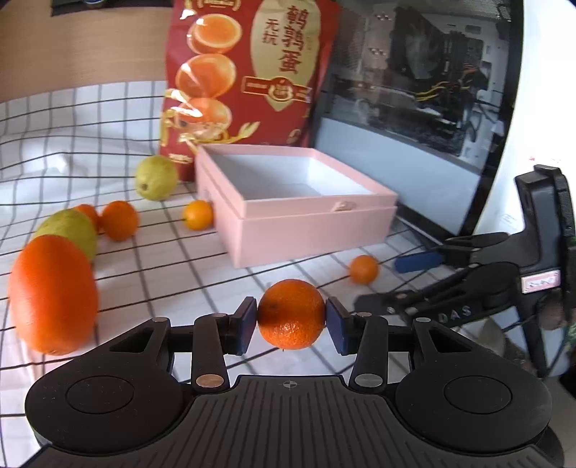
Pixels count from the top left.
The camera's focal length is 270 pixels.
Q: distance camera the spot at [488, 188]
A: Looks like 9.6 in.
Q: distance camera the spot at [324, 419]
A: Looks like 1.9 in.
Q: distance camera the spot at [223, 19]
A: Looks like 11.5 in.
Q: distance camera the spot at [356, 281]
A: Looks like 9.9 in.
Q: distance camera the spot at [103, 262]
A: Looks like 8.4 in.
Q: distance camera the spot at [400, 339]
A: Looks like 3.5 in.
